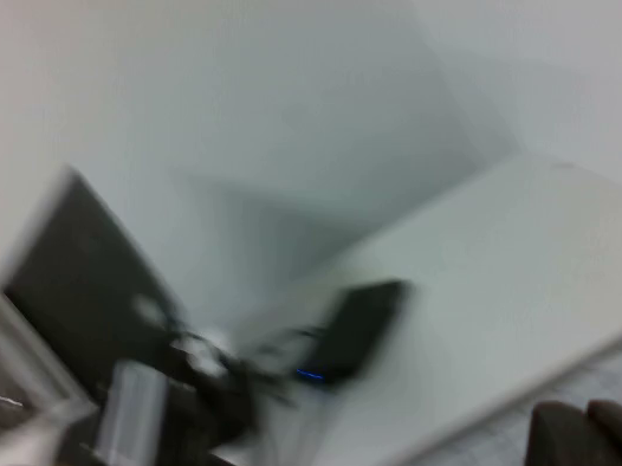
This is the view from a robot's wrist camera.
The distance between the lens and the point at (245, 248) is 1.197 m.
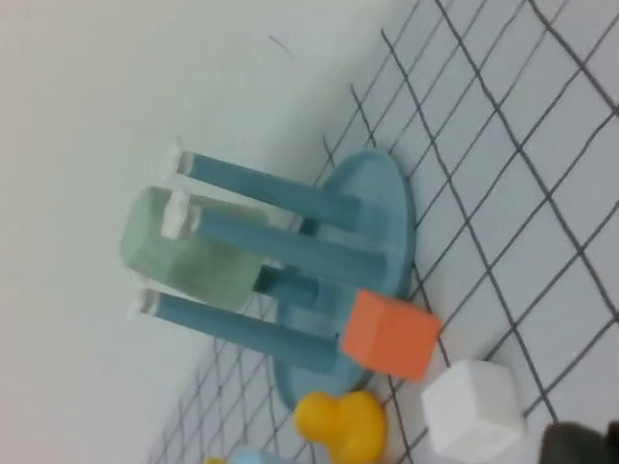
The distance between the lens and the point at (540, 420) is 0.329 m.
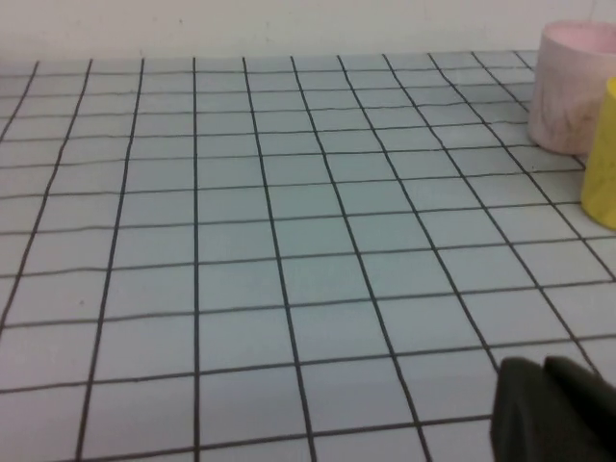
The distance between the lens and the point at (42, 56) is 0.494 m.
